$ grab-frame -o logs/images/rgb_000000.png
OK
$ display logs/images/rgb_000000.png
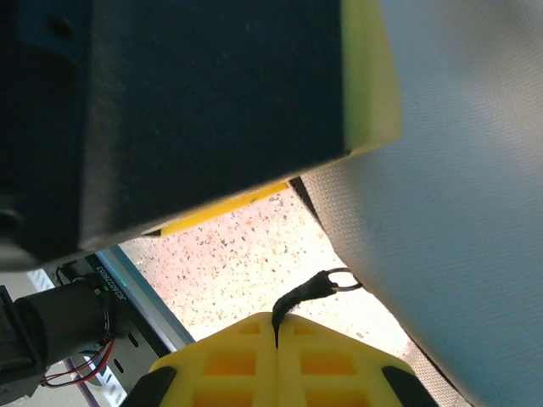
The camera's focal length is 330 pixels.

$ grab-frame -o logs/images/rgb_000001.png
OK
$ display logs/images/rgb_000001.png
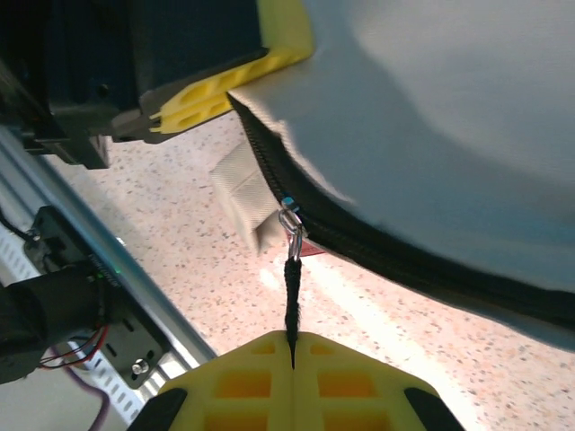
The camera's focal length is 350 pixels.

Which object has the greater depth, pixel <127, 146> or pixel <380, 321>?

My answer is pixel <127, 146>.

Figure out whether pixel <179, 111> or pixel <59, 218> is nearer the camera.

That's pixel <179, 111>.

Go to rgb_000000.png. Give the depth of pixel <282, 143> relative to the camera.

Roughly 4.2 cm from the viewpoint.

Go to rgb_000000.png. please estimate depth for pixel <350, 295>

It's about 19.8 cm away.

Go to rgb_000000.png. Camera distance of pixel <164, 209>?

It's roughly 3.9 cm from the lens.

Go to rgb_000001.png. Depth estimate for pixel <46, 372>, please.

40.0 cm.

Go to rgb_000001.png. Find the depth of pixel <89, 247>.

34.3 cm.

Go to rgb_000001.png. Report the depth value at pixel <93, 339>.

Close to 35.2 cm.

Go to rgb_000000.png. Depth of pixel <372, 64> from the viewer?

Pixel <372, 64> sits about 4.8 cm away.

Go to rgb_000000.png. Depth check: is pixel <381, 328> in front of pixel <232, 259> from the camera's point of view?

Yep

